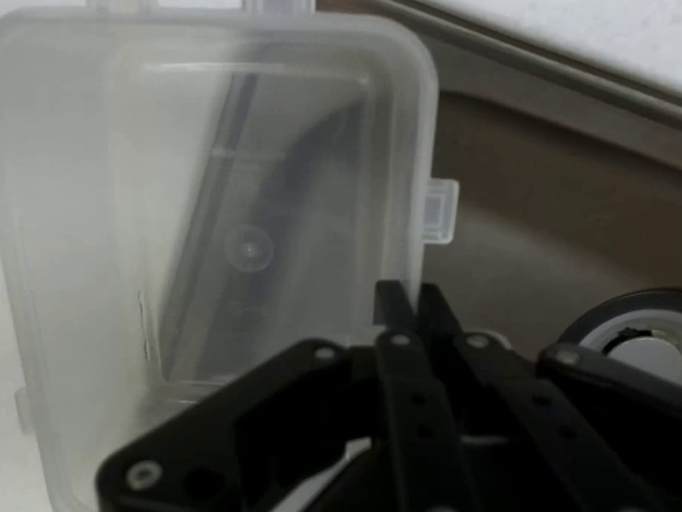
true distance the spot at pixel (275, 291) to the spot at pixel (357, 368) (m) = 0.13
camera range to the spot at pixel (299, 107) (m) = 0.22
the spot at pixel (413, 361) / the spot at pixel (679, 285) distance (m) = 0.47
Distance (the spot at pixel (619, 173), the spot at pixel (299, 107)) (m) = 0.33
the spot at pixel (413, 361) distance from lens (m) = 0.12
camera range to the spot at pixel (619, 173) (m) = 0.45
depth reading for the spot at pixel (679, 285) (m) = 0.49
